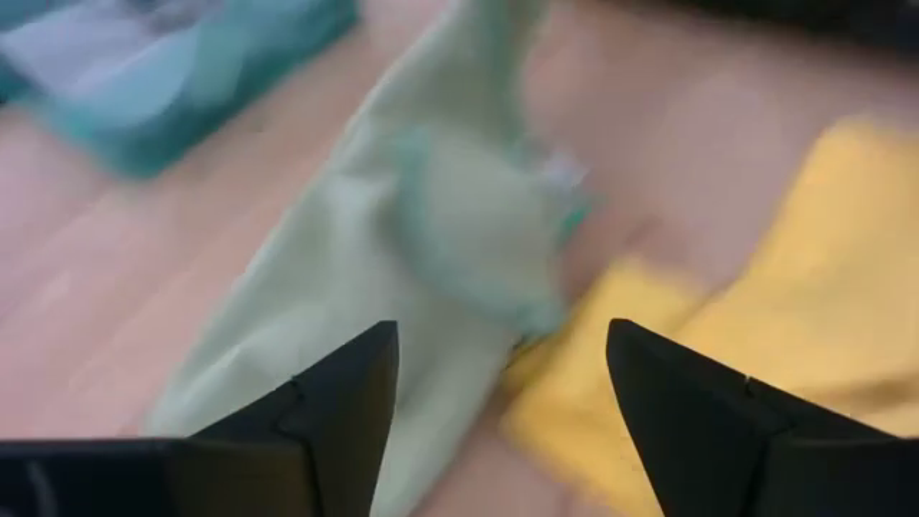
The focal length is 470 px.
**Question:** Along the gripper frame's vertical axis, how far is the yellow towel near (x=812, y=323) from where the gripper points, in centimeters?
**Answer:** Shift 3.6 centimeters down.

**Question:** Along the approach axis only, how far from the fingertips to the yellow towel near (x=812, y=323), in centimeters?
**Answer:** 8.0 centimeters or so.

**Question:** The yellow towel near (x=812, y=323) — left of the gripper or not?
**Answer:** No.

